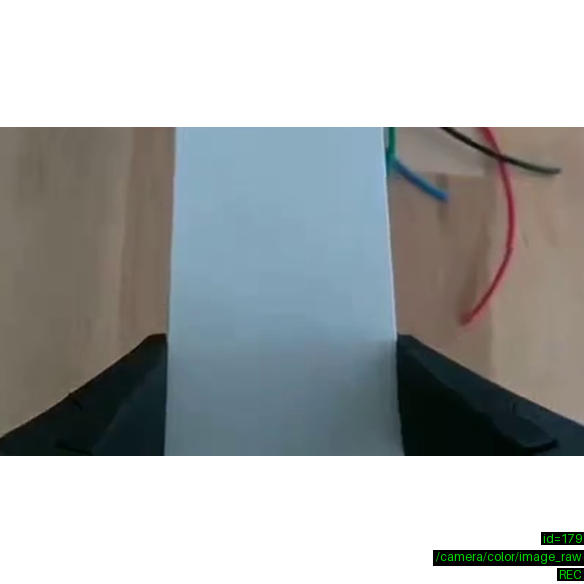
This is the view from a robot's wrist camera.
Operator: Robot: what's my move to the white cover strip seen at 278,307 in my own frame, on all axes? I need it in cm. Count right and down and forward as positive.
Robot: [-0.2, -1.5, -0.4]
